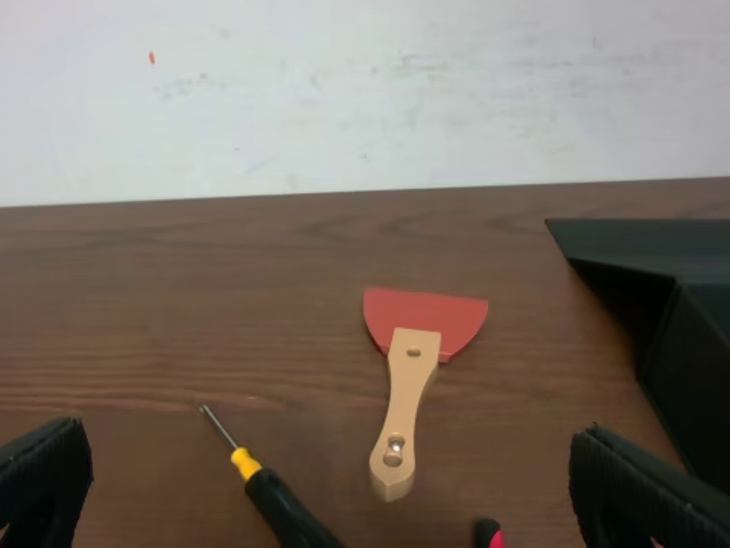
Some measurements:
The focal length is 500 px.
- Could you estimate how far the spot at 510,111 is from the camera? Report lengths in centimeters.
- 57.5 cm
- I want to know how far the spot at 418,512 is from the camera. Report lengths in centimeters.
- 25.9 cm
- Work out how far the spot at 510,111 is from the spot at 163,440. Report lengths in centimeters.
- 49.4 cm
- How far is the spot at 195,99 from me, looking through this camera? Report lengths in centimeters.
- 55.7 cm
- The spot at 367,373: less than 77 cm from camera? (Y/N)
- Y
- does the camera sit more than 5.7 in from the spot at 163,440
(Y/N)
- Y
